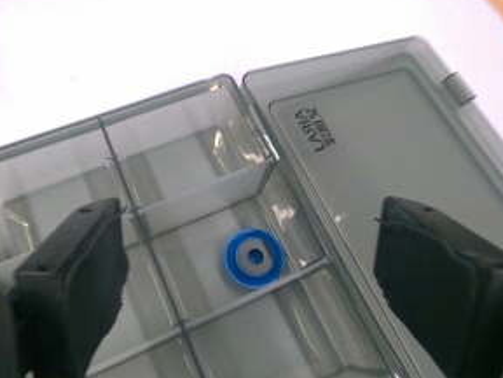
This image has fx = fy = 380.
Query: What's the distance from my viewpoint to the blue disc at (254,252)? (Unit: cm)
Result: 19.0 centimetres
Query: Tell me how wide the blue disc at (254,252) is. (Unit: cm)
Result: 2.8 centimetres
